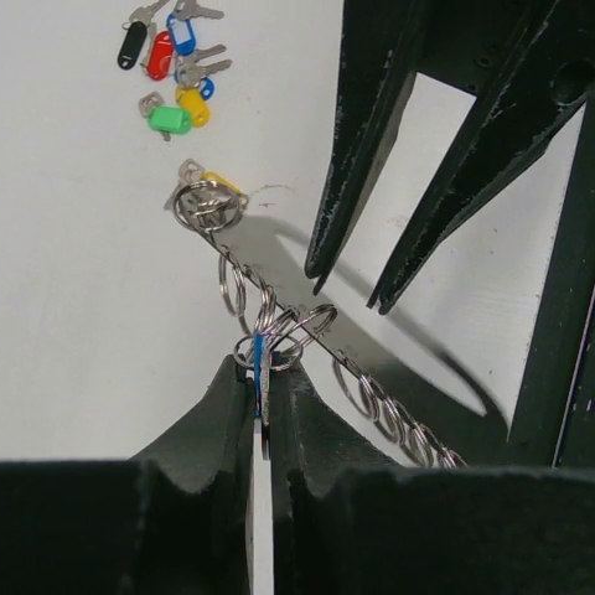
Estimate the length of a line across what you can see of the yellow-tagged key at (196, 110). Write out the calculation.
Actual size ≈ 4.4 cm
Endpoints: (181, 87), (205, 125)
Apparent size = √((205 - 181)² + (125 - 87)²) = 45 px
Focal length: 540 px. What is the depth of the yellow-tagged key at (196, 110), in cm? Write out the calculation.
Distance = focal length × actual size / apparent size = 540 × 4.4 / 45 = 52.8 cm
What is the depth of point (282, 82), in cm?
47.8
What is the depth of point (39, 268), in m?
0.557
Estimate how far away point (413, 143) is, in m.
0.439
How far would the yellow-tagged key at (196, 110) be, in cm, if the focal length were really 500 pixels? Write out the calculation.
Distance = focal length × actual size / apparent size = 500 × 4.4 / 45 = 48.9 cm
